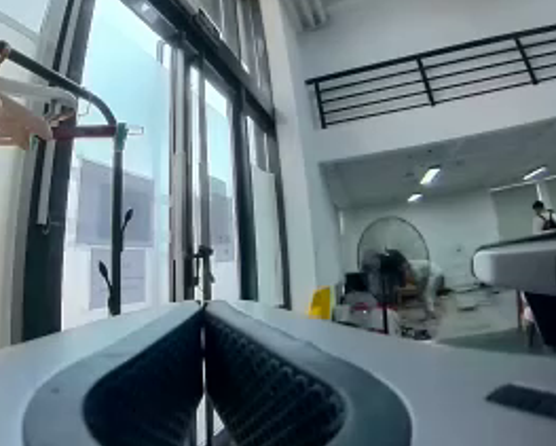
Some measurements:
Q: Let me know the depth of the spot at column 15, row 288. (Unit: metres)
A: 0.65 meters
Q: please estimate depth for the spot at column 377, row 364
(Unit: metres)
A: 0.08 meters
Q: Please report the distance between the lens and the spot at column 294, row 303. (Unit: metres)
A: 2.94 meters
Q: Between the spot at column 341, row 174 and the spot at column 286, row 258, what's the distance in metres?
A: 2.31 meters
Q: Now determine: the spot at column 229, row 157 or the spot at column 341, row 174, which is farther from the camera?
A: the spot at column 341, row 174
